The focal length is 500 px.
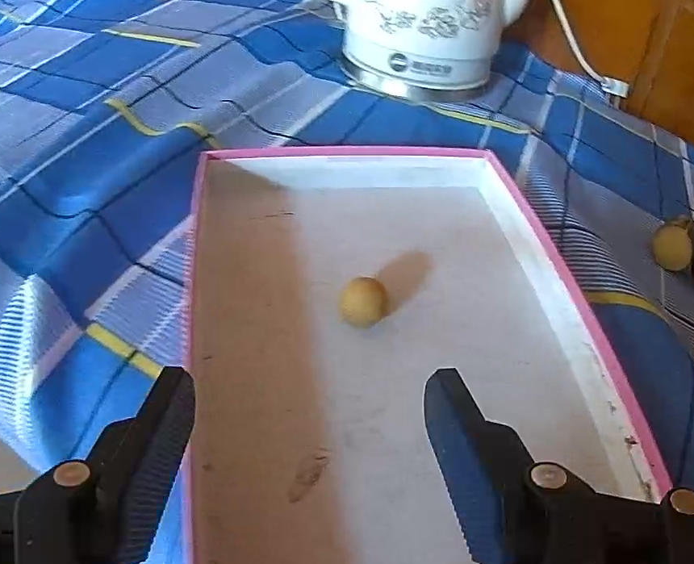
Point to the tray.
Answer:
[554, 241]

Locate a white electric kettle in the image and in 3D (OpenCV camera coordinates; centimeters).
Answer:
(421, 11), at (6.6, -22.3, 36.6)

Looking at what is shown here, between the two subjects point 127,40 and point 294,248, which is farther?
point 127,40

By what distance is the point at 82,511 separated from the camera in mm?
67

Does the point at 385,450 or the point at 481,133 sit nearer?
the point at 385,450

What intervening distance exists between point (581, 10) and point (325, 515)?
574 mm

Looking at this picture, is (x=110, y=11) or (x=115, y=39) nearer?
(x=115, y=39)

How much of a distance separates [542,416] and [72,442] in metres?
0.22

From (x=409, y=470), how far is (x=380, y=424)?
0.03 meters

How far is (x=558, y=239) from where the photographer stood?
0.966 ft

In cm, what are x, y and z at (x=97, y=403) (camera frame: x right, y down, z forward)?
(-11.3, 5.8, 20.2)

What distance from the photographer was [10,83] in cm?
39.9

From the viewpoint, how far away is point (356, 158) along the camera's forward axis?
0.30 metres

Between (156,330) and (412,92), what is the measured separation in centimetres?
31.5

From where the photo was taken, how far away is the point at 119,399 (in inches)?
8.00

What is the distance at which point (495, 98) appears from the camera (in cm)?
44.8

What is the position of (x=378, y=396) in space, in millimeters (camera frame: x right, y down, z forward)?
(15, 51, 219)

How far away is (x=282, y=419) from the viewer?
20.6cm

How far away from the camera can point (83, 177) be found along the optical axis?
0.978 ft
